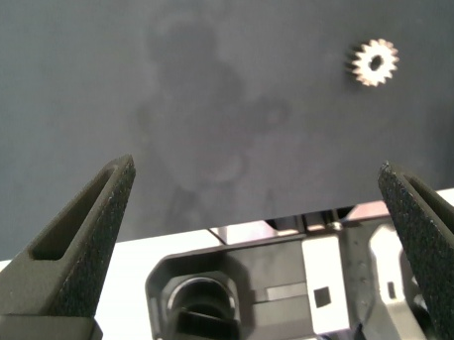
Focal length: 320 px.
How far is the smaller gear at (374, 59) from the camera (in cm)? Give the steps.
Actual size ~ 4.2 cm
Endpoints: (372, 39), (377, 84)
Size in the image = sqrt((377 - 372)**2 + (84 - 39)**2) = 45 px
Depth = focal length * actual size / size in the image = 320 * 4.2 / 45 = 29.9 cm
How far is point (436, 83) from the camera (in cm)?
34.6
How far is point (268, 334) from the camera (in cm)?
46.6
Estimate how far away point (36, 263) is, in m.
0.074
